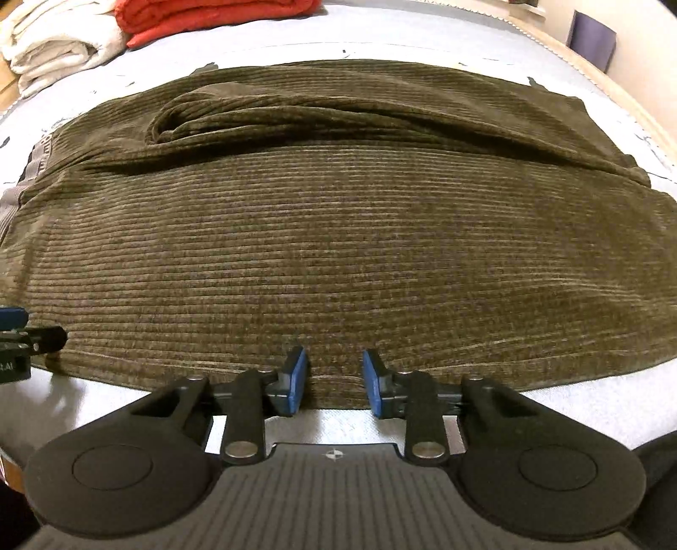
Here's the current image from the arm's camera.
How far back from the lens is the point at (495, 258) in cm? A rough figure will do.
20 cm
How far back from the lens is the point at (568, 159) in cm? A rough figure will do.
26 cm
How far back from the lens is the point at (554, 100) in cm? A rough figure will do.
36 cm
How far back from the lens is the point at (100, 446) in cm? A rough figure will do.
5 cm
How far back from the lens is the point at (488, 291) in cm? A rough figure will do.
19 cm
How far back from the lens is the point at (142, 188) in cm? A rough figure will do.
24 cm
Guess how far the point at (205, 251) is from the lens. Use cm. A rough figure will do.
21 cm
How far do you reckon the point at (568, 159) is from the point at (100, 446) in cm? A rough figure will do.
41 cm
